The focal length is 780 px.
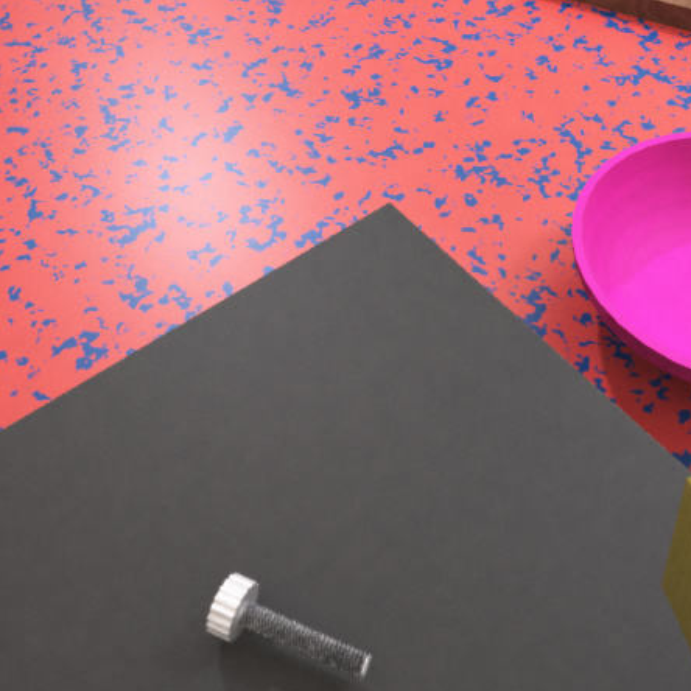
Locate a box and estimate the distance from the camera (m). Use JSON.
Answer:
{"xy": [350, 528], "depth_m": 0.164}

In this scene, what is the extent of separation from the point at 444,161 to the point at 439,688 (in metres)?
0.224

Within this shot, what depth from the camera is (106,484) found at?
0.173 m

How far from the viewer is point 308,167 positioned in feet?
1.053

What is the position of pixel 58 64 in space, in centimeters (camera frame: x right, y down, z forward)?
(-13.1, -12.8, 36.5)

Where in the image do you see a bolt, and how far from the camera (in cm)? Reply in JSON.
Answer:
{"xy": [246, 615], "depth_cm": 14.7}

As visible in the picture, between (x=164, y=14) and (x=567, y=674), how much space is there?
350 millimetres

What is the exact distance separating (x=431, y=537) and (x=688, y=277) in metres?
0.166

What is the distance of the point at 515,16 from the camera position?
0.373m

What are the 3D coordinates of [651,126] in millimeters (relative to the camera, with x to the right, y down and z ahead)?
(127, -91, 327)

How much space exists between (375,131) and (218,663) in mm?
239

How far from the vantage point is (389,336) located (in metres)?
0.192

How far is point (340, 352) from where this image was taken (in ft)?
0.623

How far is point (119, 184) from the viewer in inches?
12.58

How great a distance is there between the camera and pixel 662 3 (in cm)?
35.9

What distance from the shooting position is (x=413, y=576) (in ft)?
0.518
